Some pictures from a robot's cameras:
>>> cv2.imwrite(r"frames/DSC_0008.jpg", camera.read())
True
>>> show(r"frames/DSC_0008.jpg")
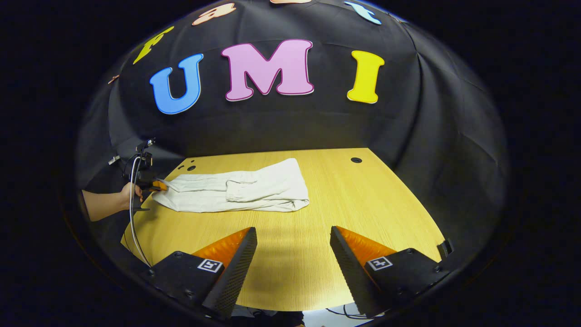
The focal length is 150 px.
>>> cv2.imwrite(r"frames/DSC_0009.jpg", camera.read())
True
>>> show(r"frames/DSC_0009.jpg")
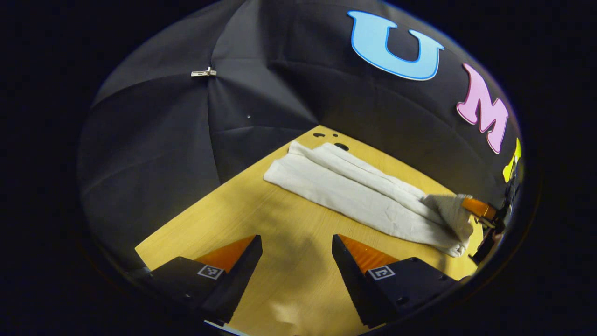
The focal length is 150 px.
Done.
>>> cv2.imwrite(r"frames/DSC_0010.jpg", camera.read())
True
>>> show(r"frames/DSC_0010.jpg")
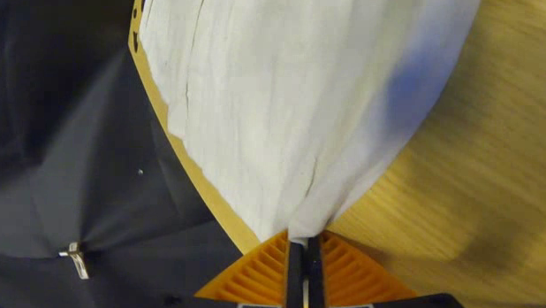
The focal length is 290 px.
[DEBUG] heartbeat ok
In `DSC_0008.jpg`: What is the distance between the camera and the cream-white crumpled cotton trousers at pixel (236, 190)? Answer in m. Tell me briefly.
Approximately 0.478 m.
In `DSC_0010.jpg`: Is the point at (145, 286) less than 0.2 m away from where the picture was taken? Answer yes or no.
no
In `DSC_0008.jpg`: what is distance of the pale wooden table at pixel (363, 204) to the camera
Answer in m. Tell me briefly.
Looks like 0.418 m.
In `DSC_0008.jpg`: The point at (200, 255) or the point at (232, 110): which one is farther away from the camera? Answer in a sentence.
The point at (232, 110) is more distant.
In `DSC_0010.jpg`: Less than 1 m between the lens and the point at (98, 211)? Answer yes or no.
yes
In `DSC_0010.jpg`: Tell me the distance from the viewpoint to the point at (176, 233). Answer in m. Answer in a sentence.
It's about 0.604 m away.
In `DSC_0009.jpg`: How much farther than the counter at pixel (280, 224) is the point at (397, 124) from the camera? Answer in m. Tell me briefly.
About 0.191 m.
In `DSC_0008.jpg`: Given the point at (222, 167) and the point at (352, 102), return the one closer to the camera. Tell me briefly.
Should be the point at (352, 102).
